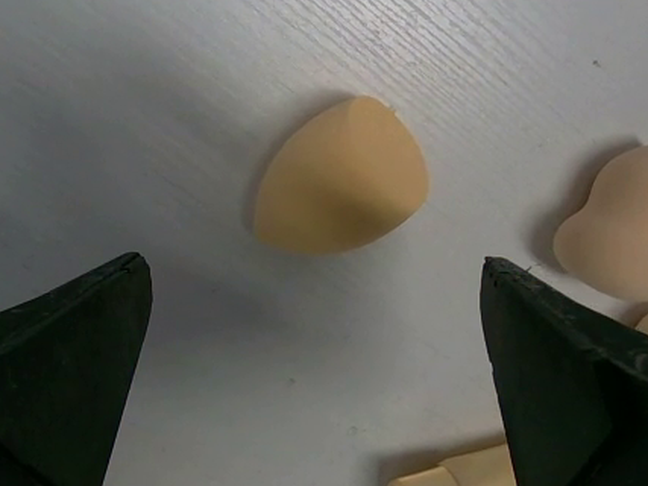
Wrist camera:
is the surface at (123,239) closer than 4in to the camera No.
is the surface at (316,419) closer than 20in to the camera Yes.
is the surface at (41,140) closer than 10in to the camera Yes.
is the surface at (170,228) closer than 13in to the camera Yes.
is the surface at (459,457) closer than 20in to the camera Yes.
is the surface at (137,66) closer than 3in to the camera No.
